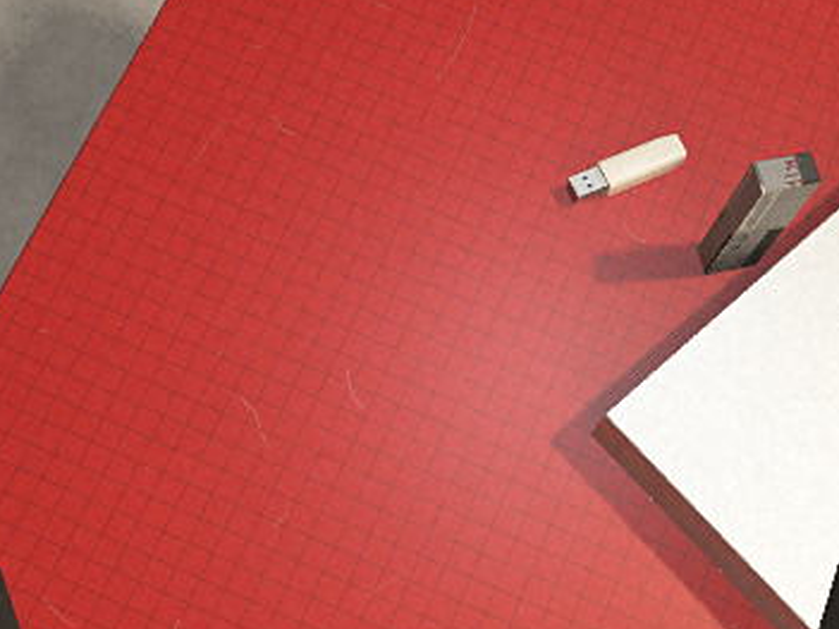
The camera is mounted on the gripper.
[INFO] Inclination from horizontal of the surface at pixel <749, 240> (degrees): 90°
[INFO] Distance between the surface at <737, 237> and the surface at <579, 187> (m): 0.060 m
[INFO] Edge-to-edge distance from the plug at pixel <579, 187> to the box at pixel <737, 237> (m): 0.030 m
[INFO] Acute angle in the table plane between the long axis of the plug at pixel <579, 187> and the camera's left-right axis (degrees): 25°
